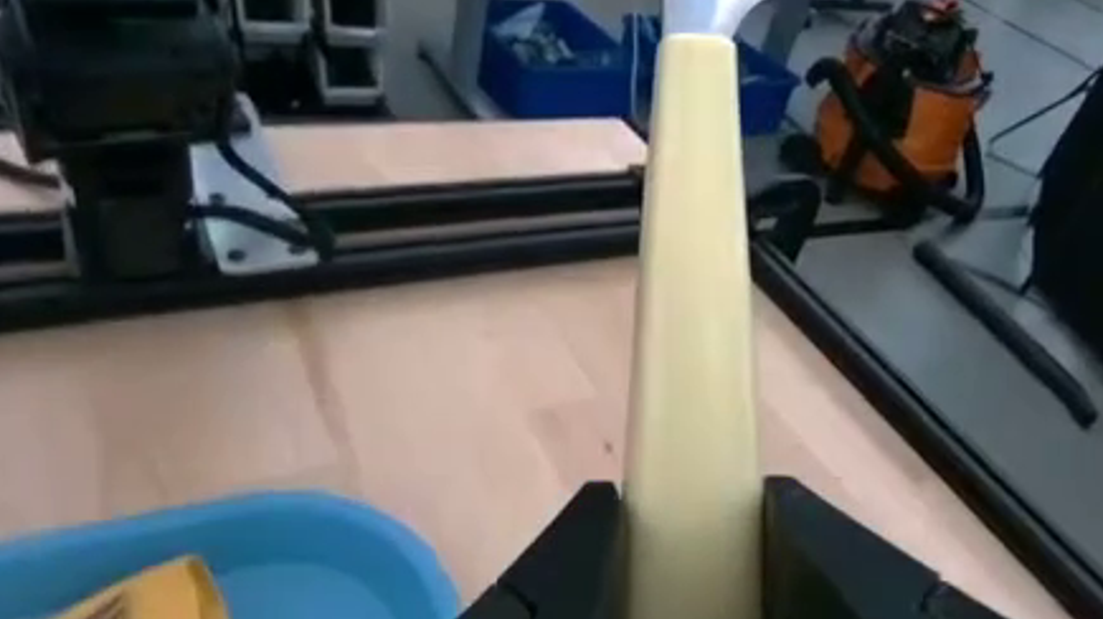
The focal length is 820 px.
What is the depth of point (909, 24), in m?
2.35
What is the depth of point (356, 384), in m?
0.40
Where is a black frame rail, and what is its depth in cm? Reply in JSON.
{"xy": [422, 201], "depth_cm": 50.2}
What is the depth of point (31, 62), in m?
0.31
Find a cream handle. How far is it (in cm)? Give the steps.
Location: (693, 346)
Edge pixels: (629, 428), (755, 432)
Size in pixels = √((755 - 629)² + (432 - 428)²) = 126 px
True size ≈ 1.6 cm
Distance from the camera = focal length × true size / size in pixels = 820 × 1.6 / 126 = 10.4 cm
